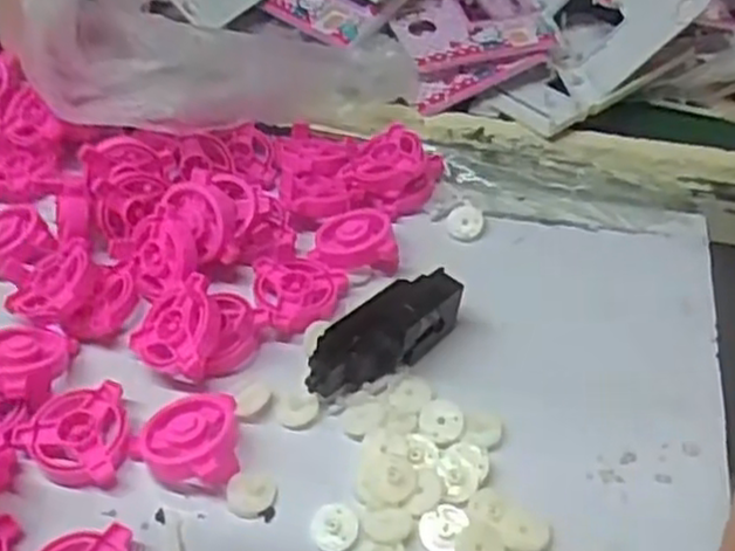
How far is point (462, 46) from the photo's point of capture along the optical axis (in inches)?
24.14

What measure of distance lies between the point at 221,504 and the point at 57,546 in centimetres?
7.5

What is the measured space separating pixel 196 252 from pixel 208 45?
14.5 cm

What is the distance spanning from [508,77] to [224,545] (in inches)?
15.64

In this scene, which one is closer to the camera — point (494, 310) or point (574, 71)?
point (494, 310)

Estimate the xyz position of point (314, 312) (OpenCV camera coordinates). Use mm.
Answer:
(-30, 21, 475)

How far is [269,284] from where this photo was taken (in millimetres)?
492

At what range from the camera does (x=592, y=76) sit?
624 mm

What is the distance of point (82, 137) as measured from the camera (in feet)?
1.830

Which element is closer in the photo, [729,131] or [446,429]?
[446,429]

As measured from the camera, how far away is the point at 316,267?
0.498 meters

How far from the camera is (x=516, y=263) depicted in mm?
522

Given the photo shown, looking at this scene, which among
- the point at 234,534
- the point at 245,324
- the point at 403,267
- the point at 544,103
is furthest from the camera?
the point at 544,103

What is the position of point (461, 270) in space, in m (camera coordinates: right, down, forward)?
(0.058, -0.003, 0.515)

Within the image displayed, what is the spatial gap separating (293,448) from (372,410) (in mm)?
45

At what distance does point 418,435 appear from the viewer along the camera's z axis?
42.4 cm

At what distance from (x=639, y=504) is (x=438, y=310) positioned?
139 millimetres

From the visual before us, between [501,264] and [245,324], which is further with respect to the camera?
[501,264]

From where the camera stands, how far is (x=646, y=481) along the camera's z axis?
1.365 ft

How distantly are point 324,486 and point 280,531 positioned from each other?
1.20 inches

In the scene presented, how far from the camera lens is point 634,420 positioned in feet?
1.454

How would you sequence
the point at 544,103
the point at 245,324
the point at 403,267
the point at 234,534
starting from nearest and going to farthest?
the point at 234,534 → the point at 245,324 → the point at 403,267 → the point at 544,103

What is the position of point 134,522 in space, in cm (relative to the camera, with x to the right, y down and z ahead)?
(-11.1, 11.8, 40.0)
